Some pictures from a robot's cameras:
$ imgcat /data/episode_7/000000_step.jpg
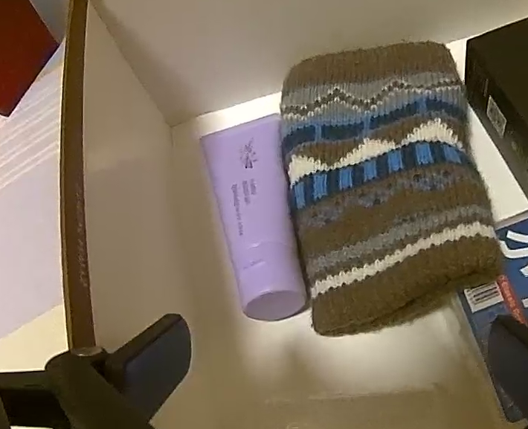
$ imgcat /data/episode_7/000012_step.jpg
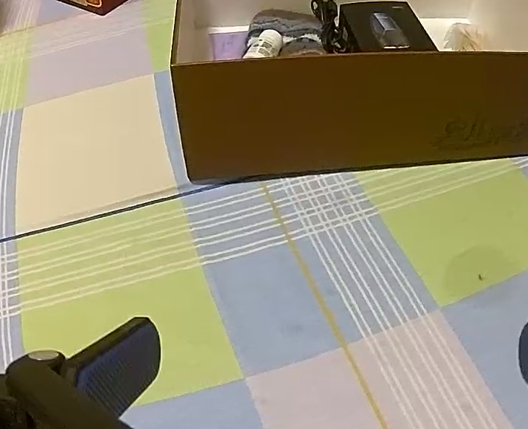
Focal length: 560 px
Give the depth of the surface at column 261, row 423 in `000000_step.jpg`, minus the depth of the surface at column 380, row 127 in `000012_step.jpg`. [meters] -0.206 m
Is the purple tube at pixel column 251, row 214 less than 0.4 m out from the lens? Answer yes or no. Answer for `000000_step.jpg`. Yes
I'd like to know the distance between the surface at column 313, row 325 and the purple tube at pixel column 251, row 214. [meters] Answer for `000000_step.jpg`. 0.057 m
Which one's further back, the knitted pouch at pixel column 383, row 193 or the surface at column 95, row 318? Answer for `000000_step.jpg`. The knitted pouch at pixel column 383, row 193
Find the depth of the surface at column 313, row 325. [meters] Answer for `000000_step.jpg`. 0.229 m
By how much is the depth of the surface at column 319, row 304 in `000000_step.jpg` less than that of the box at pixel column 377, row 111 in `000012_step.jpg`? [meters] 0.192 m
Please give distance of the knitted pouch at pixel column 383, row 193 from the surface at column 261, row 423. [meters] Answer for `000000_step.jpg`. 0.111 m
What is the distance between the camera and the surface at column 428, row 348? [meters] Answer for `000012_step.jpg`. 0.358 m
